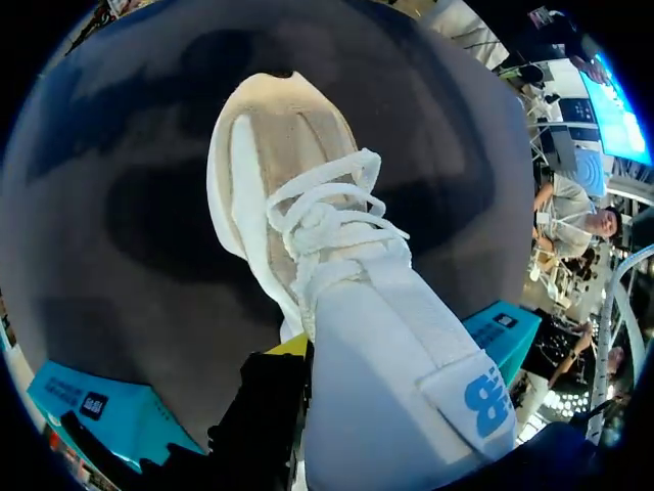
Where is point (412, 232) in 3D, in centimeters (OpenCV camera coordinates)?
(11.7, -2.4, 27.5)

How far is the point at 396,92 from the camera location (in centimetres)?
22.9

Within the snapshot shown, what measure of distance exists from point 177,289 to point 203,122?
18.2cm

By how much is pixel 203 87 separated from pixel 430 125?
1.007 ft

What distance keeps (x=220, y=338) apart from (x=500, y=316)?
0.538 meters

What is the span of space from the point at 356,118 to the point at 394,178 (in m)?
0.089

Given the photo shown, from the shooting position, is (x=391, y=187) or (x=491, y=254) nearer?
(x=391, y=187)

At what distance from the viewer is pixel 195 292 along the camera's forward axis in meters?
0.201

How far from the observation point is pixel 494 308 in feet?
1.293

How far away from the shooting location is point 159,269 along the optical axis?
183mm

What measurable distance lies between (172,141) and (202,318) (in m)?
0.198

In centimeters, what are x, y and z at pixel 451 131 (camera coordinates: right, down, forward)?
(20.6, -19.5, 27.0)

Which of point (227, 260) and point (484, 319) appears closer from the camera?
point (227, 260)

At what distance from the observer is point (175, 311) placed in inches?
7.72

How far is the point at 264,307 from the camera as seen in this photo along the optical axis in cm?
23.0

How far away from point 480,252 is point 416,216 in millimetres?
201

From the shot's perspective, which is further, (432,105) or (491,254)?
(491,254)

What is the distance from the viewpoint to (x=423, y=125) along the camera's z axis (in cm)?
25.1

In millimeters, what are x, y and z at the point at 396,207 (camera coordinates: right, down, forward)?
(91, -55, 260)

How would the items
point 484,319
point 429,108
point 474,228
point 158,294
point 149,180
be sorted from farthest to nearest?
point 484,319, point 474,228, point 429,108, point 158,294, point 149,180

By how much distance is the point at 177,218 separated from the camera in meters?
0.182

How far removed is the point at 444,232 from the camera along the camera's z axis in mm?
297

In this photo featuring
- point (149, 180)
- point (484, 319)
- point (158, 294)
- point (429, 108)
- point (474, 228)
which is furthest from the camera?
point (484, 319)
